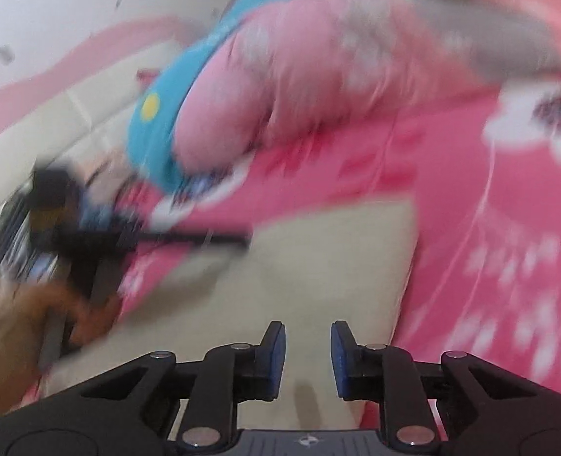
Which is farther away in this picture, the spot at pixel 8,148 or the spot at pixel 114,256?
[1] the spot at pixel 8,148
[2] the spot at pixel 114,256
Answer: 1
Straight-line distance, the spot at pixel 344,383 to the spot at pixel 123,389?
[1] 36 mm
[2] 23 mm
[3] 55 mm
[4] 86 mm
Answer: 3
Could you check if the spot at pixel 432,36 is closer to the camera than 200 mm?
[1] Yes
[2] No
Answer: 2
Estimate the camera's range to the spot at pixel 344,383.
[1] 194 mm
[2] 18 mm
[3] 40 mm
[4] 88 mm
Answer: 4
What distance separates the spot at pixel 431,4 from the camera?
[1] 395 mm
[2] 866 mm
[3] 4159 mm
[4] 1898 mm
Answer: 1
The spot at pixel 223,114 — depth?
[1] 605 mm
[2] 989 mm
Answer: 1
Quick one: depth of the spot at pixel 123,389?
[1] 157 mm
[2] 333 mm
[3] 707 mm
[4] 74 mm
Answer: 4
